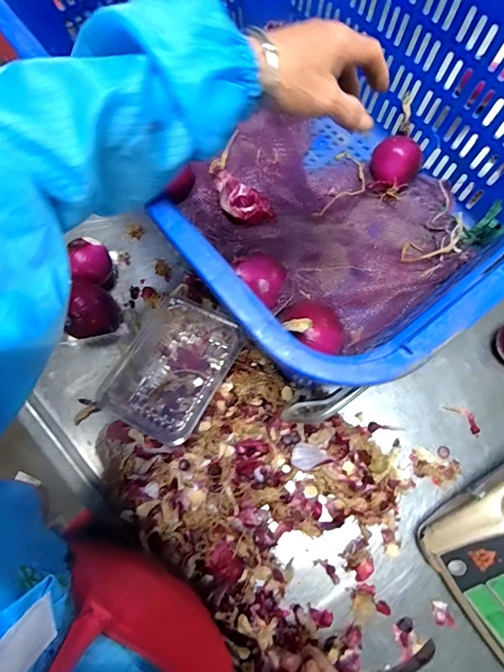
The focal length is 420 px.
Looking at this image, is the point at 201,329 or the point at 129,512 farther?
the point at 201,329

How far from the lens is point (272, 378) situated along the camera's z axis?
1.904ft

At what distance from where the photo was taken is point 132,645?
0.23 m

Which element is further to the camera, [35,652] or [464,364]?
[464,364]

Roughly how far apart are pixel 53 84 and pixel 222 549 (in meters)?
0.48

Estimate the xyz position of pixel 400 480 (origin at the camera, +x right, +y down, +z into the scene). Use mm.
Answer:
(192, 187, 542)

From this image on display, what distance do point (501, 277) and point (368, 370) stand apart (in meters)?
0.12

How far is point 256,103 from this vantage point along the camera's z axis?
0.29 m

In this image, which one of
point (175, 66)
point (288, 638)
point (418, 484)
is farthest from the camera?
point (418, 484)

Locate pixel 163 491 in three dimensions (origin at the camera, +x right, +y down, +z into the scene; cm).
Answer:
(-10.8, 18.9, 51.1)

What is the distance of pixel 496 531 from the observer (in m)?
0.47

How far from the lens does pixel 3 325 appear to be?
0.22 m

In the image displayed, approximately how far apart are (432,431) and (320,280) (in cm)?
25.5

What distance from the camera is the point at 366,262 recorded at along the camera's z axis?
1.959 feet

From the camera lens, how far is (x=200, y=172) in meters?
0.63

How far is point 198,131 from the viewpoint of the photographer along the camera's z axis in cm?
28.1

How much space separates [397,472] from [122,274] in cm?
47.9

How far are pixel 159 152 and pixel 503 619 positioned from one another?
0.60 metres

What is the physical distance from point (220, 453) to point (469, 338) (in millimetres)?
384

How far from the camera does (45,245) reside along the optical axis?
9.92 inches

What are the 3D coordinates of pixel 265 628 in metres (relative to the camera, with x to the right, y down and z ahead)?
(0.016, 0.344, 0.493)

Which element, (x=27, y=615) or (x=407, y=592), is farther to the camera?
(x=407, y=592)

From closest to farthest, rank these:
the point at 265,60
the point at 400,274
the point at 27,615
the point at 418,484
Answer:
the point at 27,615 < the point at 265,60 < the point at 418,484 < the point at 400,274
